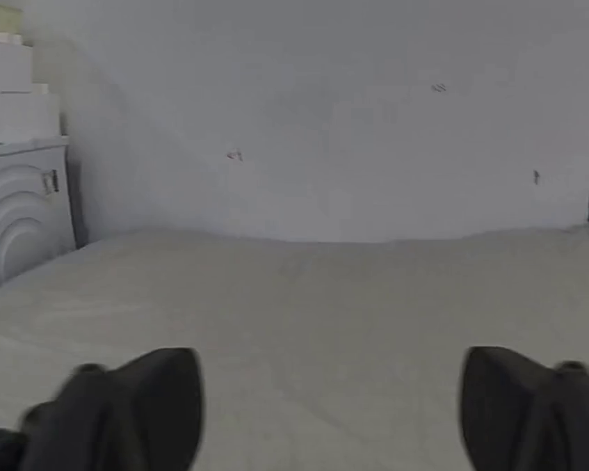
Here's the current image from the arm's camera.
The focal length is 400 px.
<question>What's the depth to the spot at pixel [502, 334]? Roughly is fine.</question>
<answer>About 59 centimetres from the camera.</answer>
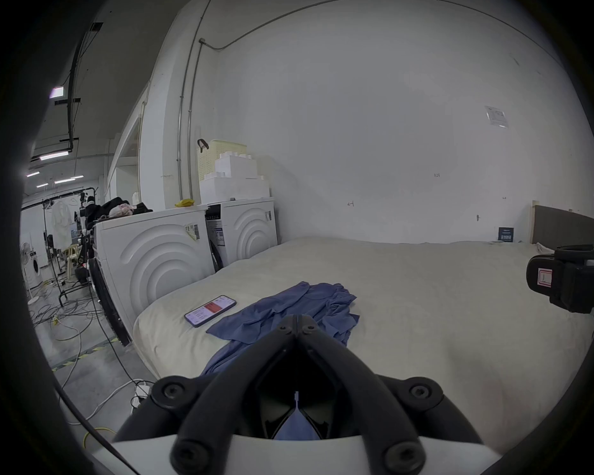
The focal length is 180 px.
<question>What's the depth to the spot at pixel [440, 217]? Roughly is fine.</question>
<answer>About 99 centimetres from the camera.</answer>
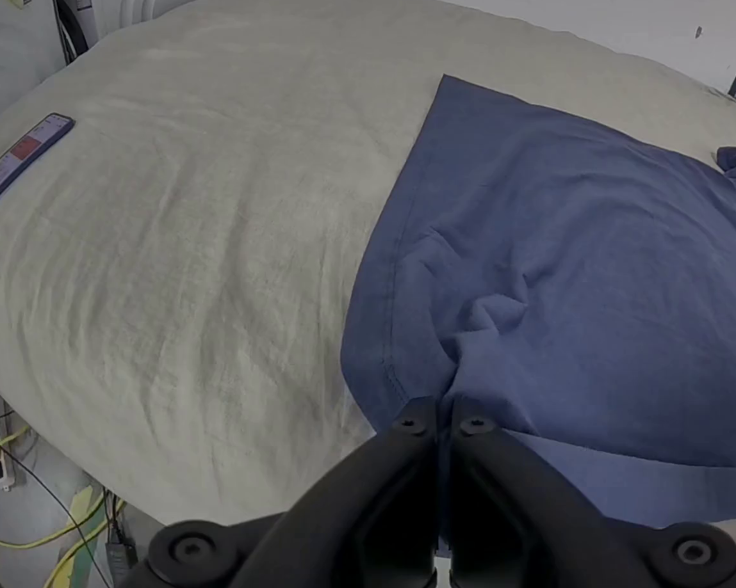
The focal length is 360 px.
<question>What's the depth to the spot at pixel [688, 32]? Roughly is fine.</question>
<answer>About 59 centimetres from the camera.</answer>
